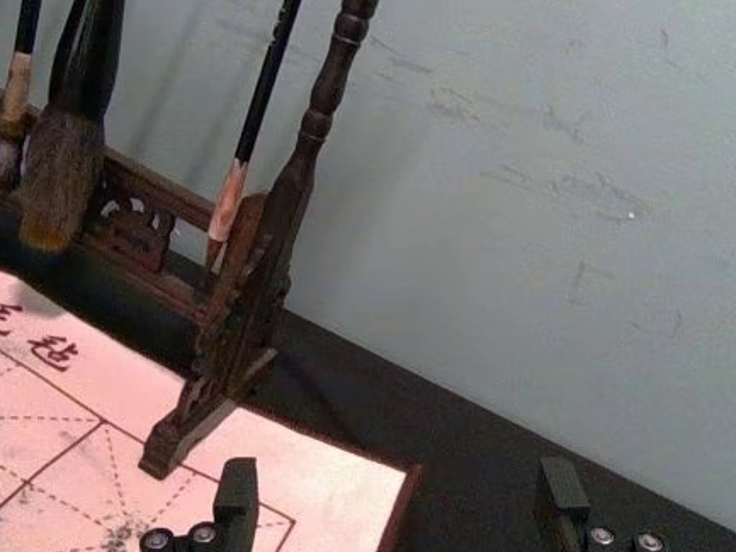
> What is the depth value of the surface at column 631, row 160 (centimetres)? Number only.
36.3
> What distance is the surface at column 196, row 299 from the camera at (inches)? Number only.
12.5
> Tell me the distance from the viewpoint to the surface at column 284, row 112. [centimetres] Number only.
41.1
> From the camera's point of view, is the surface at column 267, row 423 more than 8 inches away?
Yes
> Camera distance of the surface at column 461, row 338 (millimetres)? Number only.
424
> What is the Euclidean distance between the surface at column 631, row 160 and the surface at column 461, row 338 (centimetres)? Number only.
14.6
